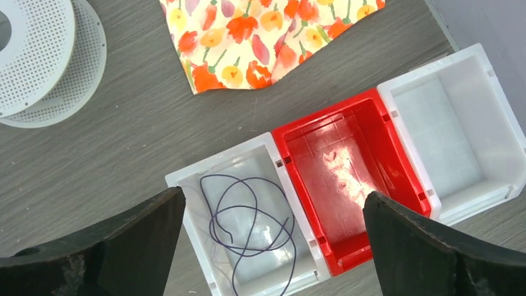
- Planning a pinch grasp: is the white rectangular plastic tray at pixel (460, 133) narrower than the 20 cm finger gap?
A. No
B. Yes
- B.
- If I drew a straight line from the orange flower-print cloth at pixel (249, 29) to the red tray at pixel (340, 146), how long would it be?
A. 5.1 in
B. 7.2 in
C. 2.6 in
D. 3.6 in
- B.
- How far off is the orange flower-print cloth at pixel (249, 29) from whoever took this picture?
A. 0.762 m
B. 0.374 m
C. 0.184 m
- B.
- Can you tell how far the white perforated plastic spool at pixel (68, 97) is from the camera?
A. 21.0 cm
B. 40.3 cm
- B.
